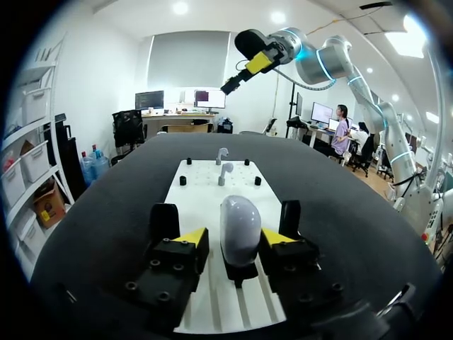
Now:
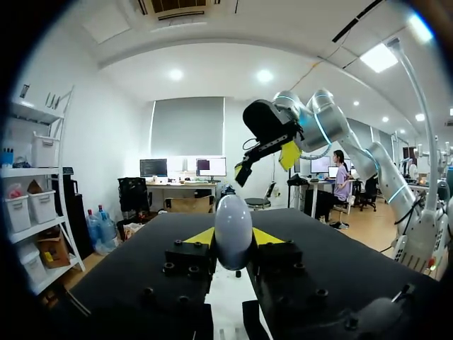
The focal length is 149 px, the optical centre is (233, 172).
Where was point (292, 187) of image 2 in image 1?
[291, 128]
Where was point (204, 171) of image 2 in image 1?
[203, 103]
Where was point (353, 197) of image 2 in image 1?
[349, 154]
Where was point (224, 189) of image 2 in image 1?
[222, 121]
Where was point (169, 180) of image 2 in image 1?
[165, 111]
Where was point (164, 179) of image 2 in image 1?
[160, 111]
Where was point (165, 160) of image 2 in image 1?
[161, 92]
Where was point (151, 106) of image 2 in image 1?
[149, 41]
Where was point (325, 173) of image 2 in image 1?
[326, 123]
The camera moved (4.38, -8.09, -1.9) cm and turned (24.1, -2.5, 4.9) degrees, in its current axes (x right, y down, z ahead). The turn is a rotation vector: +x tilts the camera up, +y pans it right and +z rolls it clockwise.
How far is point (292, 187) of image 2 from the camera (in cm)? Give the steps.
Same point in image 1: (291, 128)
Lens distortion: too large to triangulate
Depth ≈ 281.4 cm
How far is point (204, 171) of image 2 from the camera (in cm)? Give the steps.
Same point in image 1: (203, 103)
Lens distortion: too large to triangulate
Depth ≈ 265.8 cm
